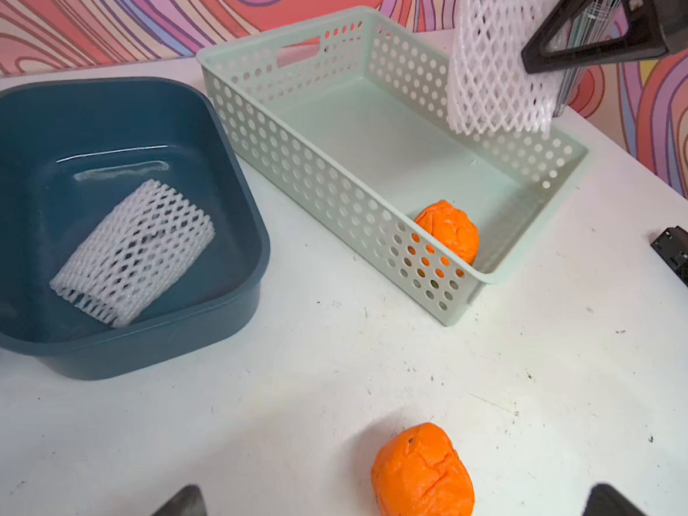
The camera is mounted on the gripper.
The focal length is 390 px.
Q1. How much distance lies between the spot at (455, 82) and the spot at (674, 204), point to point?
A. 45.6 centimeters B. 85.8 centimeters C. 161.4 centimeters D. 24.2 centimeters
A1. A. 45.6 centimeters

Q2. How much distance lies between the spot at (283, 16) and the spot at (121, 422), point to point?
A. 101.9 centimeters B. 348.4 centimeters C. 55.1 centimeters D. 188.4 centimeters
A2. C. 55.1 centimeters

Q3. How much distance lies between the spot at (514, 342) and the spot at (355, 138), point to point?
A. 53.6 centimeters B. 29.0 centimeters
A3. B. 29.0 centimeters

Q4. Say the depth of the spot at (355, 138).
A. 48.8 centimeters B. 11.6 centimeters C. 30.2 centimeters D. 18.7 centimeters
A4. A. 48.8 centimeters

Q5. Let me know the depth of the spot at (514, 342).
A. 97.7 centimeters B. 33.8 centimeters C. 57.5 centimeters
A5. B. 33.8 centimeters

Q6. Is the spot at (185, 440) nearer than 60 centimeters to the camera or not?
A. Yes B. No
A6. A. Yes

